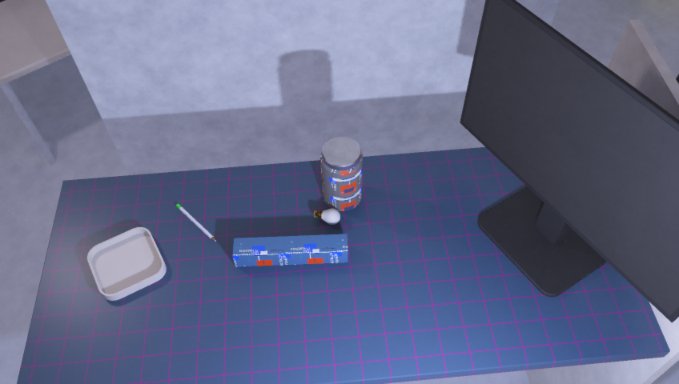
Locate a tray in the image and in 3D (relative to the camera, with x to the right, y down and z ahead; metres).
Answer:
(126, 263), at (-0.421, 0.141, 1.194)

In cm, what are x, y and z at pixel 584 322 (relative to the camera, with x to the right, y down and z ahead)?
(44.9, 24.0, 110.8)

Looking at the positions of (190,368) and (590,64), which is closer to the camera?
(590,64)

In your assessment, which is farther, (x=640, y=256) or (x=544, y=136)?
(x=544, y=136)

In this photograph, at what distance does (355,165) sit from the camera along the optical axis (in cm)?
115.7

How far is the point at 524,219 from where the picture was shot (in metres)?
1.233

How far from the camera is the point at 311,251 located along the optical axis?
1.156 metres

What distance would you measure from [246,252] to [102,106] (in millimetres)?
721

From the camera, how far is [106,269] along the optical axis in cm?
118.7

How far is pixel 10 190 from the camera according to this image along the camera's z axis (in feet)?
7.617

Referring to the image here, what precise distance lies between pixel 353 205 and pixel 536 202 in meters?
0.379

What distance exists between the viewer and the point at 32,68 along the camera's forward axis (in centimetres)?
207.2

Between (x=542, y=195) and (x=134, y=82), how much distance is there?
1033mm

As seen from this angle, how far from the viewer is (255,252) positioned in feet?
3.795

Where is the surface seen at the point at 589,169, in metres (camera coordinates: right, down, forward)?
(0.411, -0.037, 0.995)

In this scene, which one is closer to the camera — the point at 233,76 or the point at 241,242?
the point at 241,242

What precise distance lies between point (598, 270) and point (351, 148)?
1.751 feet

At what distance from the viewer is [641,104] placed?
2.772 feet

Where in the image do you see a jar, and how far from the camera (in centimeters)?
(342,173), 115.8 centimeters
